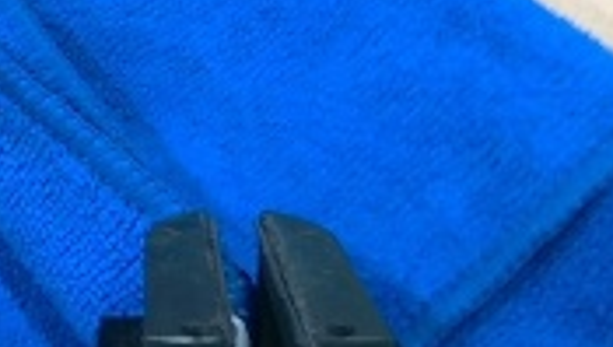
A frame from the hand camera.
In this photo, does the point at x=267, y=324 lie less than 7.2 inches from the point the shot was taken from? Yes
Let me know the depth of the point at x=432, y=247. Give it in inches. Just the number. 5.5
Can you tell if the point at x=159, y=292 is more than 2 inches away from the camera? Yes
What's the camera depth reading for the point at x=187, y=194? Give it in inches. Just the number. 5.8
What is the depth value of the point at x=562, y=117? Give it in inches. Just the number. 5.9
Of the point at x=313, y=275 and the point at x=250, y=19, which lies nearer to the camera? point at x=313, y=275
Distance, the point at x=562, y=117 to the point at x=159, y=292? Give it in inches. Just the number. 3.7
